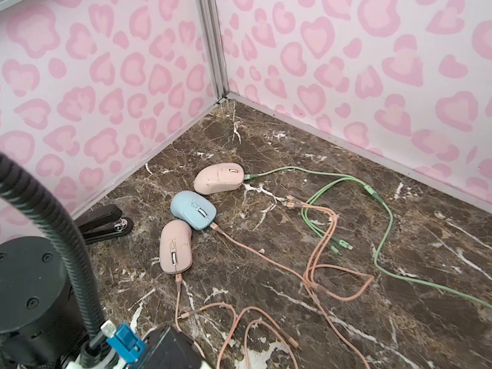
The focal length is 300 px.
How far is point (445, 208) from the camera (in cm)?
51.1
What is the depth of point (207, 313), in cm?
49.1
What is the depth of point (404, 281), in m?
0.455
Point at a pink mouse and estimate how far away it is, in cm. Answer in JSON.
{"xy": [218, 177], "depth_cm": 62.6}
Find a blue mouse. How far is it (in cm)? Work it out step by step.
Location: (192, 210)
Edges: (173, 196), (212, 221)
Span in pixels = √((212 − 173)² + (221 − 196)²) = 46 px
Physical span ≈ 9.4 cm
Depth = focal length × physical span / span in pixels = 300 × 9.4 / 46 = 61.3 cm
